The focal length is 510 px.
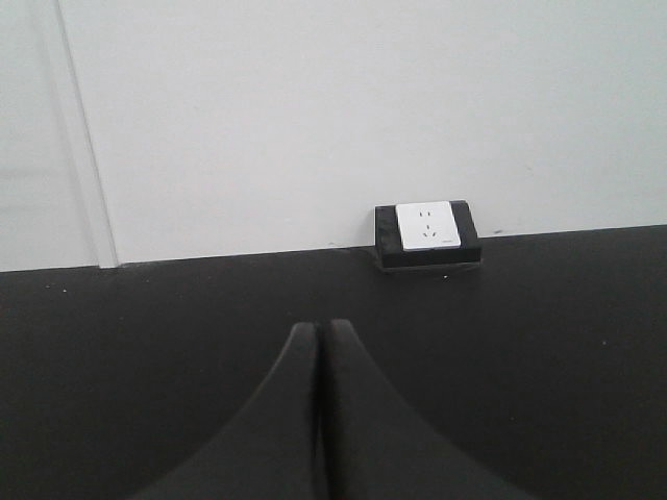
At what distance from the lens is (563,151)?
795 millimetres

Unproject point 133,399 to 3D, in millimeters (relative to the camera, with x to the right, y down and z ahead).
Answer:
(-191, 175, 513)

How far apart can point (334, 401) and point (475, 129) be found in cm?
74.5

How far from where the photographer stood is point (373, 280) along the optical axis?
0.72 m

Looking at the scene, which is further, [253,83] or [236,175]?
[236,175]

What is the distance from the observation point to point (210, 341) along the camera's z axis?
1.981 feet

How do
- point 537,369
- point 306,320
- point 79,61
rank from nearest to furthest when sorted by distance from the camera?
1. point 537,369
2. point 306,320
3. point 79,61

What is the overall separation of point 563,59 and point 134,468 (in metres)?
0.74

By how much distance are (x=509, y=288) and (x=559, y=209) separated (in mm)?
233

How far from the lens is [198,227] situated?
81.6 cm

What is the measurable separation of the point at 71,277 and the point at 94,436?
0.39 metres

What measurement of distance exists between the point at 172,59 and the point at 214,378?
1.470 feet

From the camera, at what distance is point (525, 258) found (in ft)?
2.48

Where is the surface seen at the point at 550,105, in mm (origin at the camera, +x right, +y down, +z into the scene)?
(340, -180, 768)

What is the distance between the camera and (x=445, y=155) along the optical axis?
0.79 m

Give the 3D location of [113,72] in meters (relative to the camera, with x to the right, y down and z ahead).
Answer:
(-0.299, -0.218, 0.724)

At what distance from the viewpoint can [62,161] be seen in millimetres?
767

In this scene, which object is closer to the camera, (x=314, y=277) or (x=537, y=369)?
(x=537, y=369)

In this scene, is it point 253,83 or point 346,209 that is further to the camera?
point 346,209

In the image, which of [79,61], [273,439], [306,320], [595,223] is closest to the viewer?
[273,439]

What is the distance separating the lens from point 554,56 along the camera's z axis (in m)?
0.74

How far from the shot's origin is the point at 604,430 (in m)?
0.43

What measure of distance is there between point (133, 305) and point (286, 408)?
0.67 m
